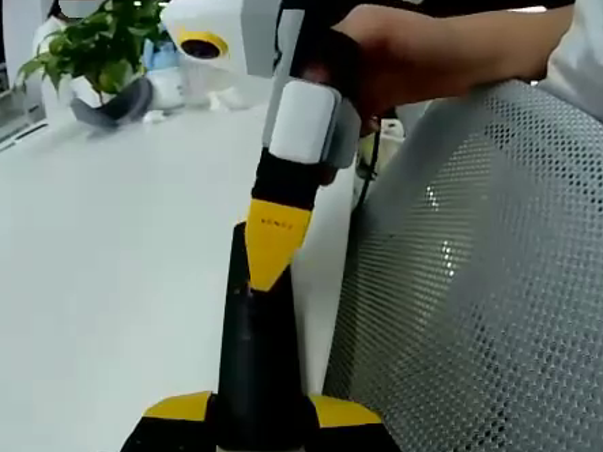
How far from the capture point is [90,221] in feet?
0.707

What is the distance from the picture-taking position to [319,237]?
0.719 feet

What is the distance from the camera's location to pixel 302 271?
18.9 centimetres

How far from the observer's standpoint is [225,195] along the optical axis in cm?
25.9

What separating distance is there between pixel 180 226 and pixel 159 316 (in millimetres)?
88

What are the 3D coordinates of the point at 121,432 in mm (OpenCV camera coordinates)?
(-81, 96, 89)

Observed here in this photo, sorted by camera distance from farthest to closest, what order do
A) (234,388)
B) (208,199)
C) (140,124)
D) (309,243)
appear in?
(140,124) > (208,199) > (309,243) > (234,388)

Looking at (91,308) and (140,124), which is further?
(140,124)

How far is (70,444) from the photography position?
0.239 ft

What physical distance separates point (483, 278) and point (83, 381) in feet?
0.676

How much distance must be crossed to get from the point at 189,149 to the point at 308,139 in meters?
0.290

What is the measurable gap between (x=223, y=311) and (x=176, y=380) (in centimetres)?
5.0

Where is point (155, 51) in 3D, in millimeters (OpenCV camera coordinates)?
(-284, -373, 459)

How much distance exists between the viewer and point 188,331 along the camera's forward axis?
142mm

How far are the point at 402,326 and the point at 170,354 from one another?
125mm

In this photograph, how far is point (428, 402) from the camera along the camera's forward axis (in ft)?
0.337

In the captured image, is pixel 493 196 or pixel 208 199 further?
pixel 208 199

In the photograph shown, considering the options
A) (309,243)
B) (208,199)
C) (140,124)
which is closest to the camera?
(309,243)

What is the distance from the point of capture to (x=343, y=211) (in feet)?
0.822

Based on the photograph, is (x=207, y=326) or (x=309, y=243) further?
(x=309, y=243)

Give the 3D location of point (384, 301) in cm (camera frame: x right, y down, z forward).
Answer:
(5.1, 4.4, 16.4)

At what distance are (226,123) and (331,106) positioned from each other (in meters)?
0.389

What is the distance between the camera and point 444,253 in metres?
0.138
